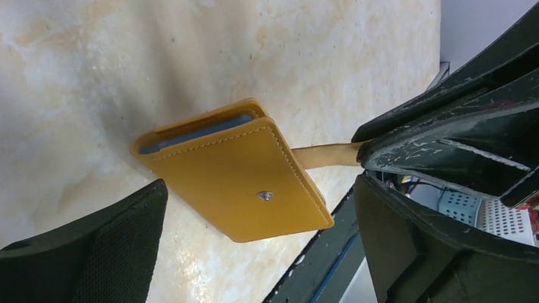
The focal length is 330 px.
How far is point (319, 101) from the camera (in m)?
0.310
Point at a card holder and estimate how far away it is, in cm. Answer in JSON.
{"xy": [234, 180], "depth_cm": 17.1}
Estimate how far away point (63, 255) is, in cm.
6.8
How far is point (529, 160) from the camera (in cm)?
15.2
